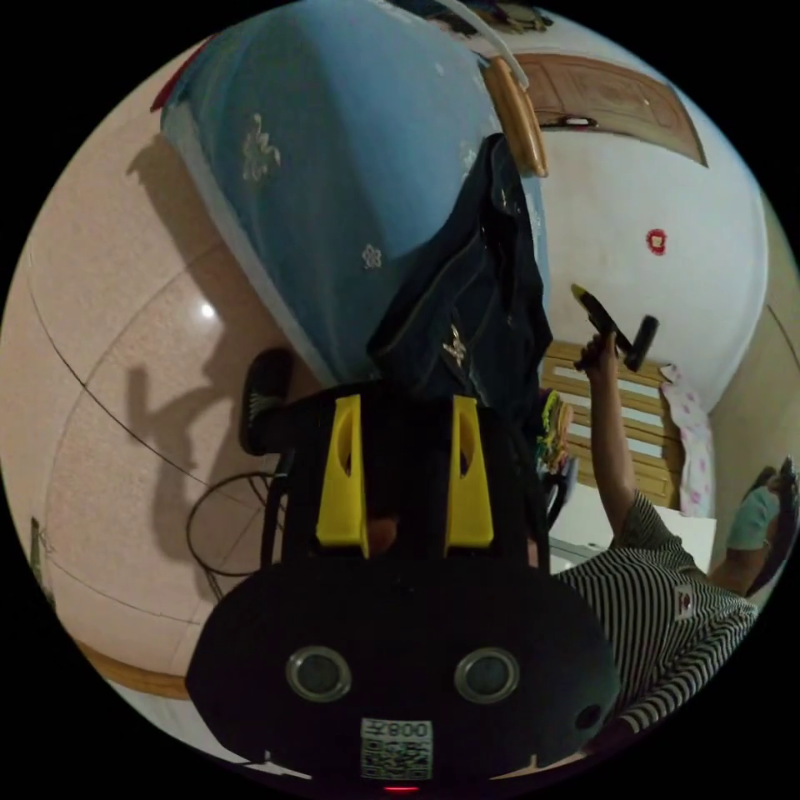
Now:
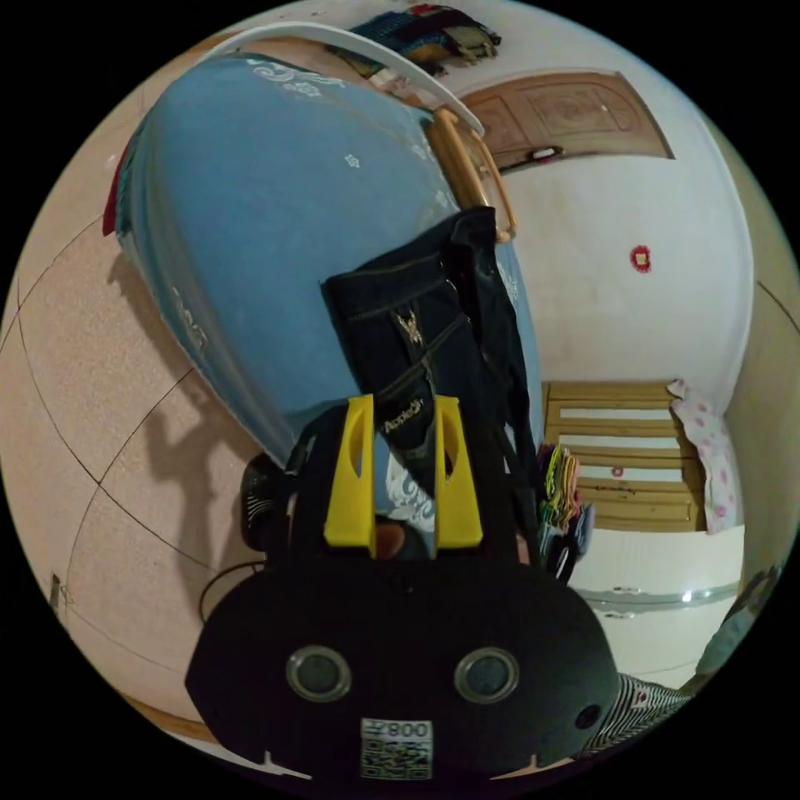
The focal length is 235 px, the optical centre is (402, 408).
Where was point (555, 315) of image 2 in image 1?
[562, 274]
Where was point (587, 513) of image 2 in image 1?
[571, 464]
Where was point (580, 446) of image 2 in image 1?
[570, 403]
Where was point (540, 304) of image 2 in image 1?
[549, 260]
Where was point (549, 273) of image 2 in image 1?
[562, 232]
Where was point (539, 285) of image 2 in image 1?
[551, 242]
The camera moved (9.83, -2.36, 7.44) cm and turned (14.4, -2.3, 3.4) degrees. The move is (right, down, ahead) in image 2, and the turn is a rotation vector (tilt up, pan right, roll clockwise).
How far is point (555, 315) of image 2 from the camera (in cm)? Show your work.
Same point in image 1: (562, 274)
Lens distortion: too large to triangulate
Estimated depth ~ 258.0 cm
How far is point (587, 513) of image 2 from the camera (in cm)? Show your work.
Same point in image 1: (571, 464)
Lens distortion: too large to triangulate
Estimated depth ~ 144.4 cm
